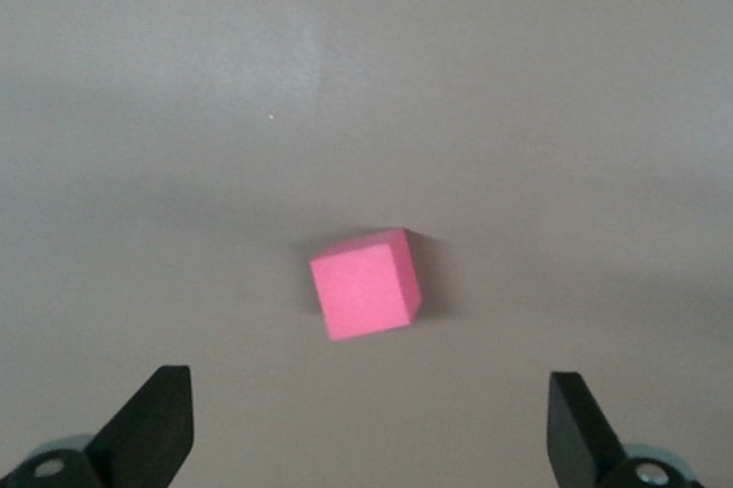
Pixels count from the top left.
What is the depth gap between the gripper fingertips and the pink cube, along the approach direction only?
Answer:
10.1 in
How far laterally do the gripper fingers have to travel to be aligned with the pink cube?
Answer:
0.8 in to the left
